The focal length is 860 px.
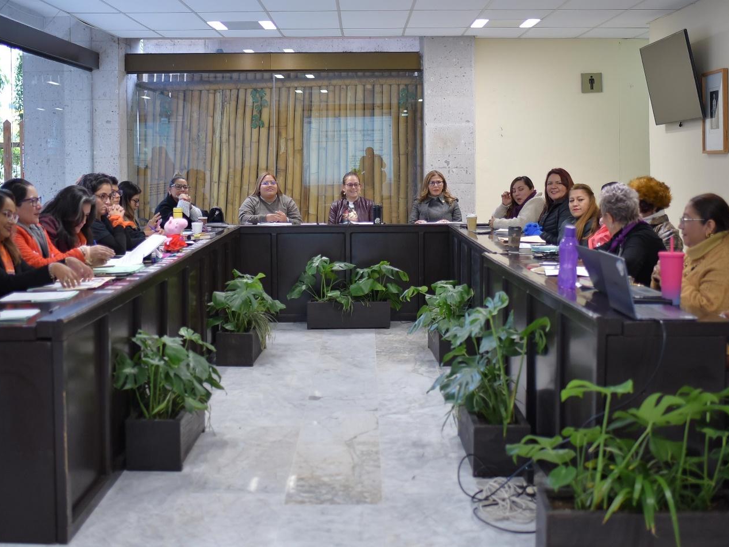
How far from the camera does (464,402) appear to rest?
3869 millimetres

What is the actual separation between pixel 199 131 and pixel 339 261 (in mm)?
3478

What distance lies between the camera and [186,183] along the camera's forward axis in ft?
25.8

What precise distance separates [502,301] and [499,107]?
6.69 m

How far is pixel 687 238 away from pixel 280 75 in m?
7.28

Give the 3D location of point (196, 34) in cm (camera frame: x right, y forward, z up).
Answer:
(-185, 939, 262)

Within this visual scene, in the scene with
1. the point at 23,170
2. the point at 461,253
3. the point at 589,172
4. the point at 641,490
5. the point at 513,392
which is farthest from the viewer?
the point at 589,172

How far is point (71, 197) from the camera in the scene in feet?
16.3

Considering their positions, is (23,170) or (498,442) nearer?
(498,442)

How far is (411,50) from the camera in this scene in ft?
33.2

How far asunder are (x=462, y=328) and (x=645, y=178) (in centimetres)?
195

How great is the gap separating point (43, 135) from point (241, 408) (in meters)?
5.43

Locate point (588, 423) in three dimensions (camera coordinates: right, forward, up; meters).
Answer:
(0.72, 2.78, -0.48)

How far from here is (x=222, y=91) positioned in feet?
33.5

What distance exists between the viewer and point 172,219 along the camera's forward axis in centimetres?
567

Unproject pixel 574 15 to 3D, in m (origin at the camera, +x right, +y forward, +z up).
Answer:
(2.08, 8.52, 2.55)

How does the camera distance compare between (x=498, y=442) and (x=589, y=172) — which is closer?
(x=498, y=442)

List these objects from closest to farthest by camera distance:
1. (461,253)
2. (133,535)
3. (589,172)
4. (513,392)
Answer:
(133,535) → (513,392) → (461,253) → (589,172)

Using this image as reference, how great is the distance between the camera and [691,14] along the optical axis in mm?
7800

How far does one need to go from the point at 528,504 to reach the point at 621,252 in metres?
1.51

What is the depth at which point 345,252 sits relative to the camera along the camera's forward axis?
25.6ft

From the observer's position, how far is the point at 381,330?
731 cm

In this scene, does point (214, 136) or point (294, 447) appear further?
point (214, 136)
